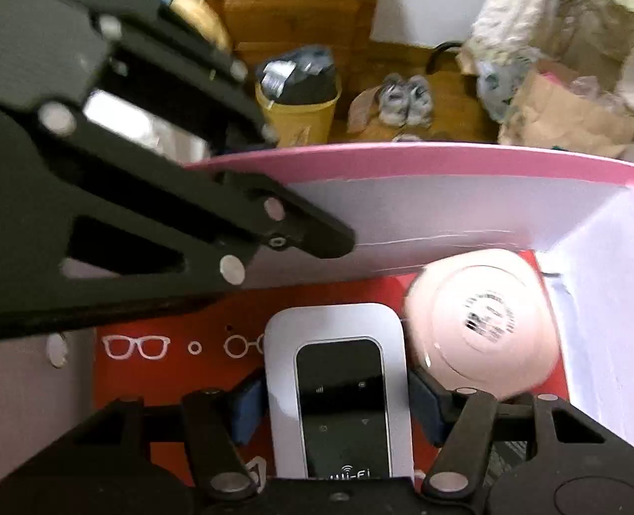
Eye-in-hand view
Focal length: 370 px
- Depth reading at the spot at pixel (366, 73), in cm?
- 118.2 cm.
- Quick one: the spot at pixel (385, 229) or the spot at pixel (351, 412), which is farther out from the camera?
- The spot at pixel (385, 229).
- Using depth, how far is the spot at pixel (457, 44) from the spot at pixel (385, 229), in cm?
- 141.2 cm.
